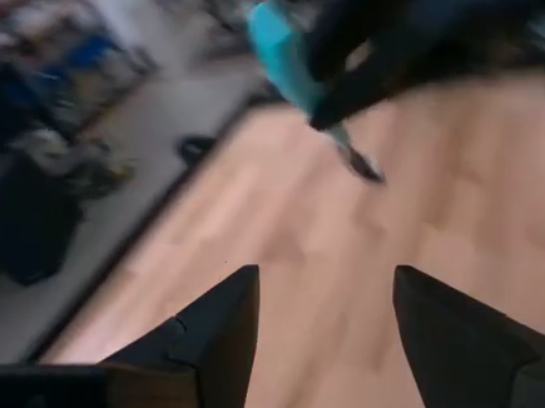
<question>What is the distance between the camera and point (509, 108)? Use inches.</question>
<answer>19.0 inches</answer>
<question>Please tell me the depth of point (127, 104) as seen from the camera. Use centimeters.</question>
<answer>418.4 centimeters</answer>
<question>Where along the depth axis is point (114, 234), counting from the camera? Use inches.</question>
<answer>93.9 inches</answer>
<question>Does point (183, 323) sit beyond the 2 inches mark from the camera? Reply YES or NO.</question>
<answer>YES</answer>
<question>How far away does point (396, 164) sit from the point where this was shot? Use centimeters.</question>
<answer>49.5 centimeters</answer>
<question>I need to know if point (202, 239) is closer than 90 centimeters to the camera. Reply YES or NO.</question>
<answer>YES</answer>
